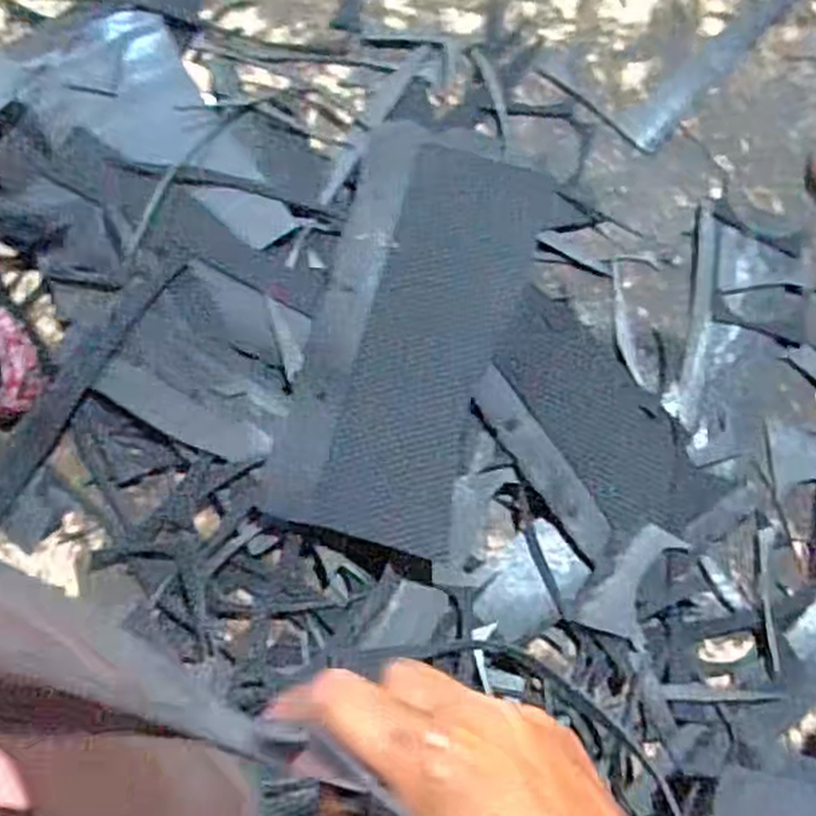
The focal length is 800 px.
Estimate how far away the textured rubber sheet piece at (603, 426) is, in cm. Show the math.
Endpoints: (504, 332), (699, 519)
True size ≈ 18.9 cm
Apparent size = √((699 - 504)² + (519 - 332)²) = 270 px
Distance = focal length · true size / apparent size = 800 · 18.9 / 270 = 56.0 cm
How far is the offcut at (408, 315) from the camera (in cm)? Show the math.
Endpoints: (464, 142), (341, 533)
True size ≈ 28.7 cm
Apparent size = √((464 - 341)² + (533 - 142)²) = 410 px
Distance = focal length · true size / apparent size = 800 · 28.7 / 410 = 56.0 cm
